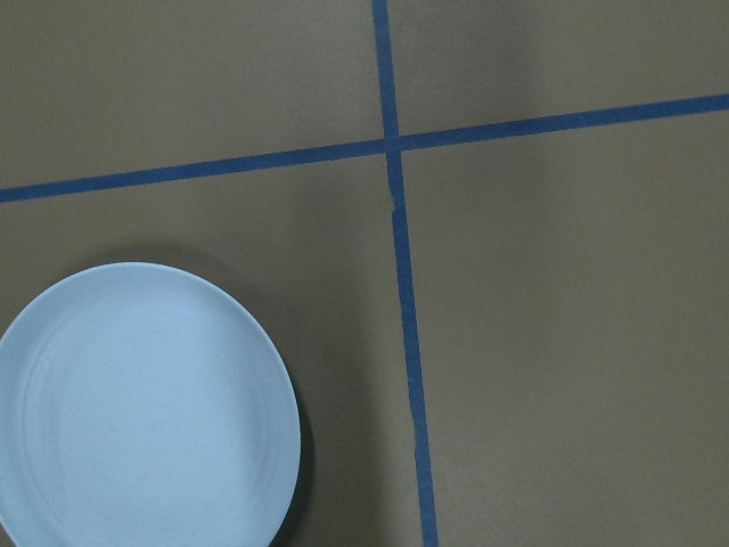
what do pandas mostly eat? pandas mostly eat bamboo.
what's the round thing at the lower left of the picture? a plate
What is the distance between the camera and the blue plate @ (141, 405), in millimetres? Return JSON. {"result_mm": 374}
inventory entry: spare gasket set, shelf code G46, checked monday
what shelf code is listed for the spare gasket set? G46
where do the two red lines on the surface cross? the lines are blue, not red; they cross above the middle
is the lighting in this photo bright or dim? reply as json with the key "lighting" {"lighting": "dim"}
